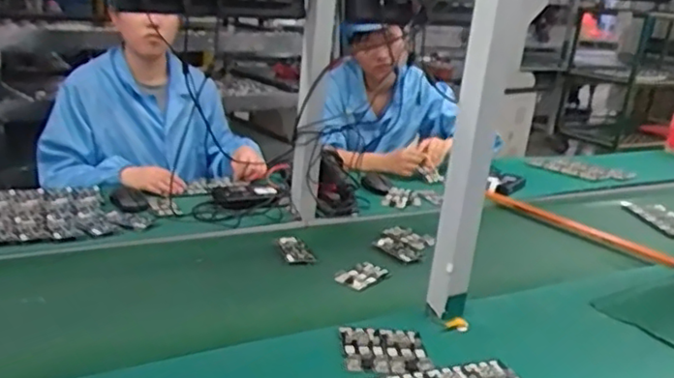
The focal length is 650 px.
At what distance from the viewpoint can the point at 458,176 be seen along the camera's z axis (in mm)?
904

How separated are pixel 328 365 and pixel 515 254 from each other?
0.558 m

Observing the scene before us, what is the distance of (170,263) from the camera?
1.066m

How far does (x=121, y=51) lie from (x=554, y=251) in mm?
1107

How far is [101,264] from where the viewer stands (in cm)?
103.7

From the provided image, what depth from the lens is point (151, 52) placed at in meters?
1.564

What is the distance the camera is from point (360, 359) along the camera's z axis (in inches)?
33.06

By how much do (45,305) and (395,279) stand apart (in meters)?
0.563

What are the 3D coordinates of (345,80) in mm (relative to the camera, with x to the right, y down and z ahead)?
(21, -304, 1831)

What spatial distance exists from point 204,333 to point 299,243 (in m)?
0.339

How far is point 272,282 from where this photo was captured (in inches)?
40.86

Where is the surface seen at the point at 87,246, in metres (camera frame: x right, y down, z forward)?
(-0.438, 0.100, 1.098)

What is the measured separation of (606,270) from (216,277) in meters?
0.718

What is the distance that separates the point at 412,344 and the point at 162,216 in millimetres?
604

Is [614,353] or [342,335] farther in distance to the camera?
[614,353]

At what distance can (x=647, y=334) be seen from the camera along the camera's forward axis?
40.19 inches

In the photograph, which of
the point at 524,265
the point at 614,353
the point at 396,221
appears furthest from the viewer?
the point at 396,221

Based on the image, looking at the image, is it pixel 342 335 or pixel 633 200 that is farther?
pixel 633 200

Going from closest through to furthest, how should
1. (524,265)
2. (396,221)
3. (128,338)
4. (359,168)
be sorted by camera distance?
(128,338) → (524,265) → (396,221) → (359,168)

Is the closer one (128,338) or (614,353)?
(128,338)

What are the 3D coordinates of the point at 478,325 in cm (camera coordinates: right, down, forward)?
(20.7, 20.1, 96.6)

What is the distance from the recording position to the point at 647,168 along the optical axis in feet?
6.843

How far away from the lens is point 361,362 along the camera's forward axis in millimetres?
833
